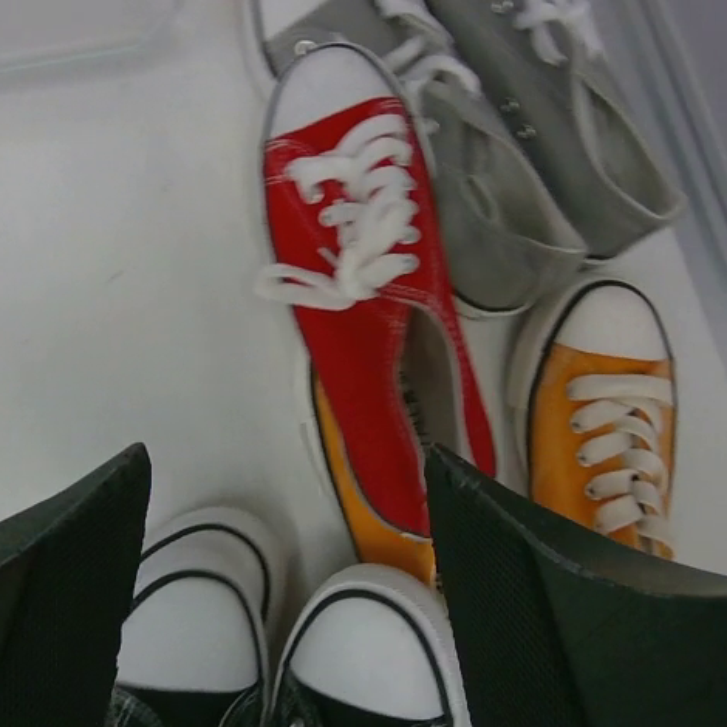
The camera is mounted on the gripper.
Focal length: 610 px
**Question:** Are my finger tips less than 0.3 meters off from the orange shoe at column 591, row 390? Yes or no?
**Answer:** yes

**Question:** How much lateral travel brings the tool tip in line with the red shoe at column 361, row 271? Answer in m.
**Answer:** Roughly 0.031 meters right for the red shoe at column 361, row 271.

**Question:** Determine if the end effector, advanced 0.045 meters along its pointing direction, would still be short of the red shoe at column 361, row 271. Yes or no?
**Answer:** yes

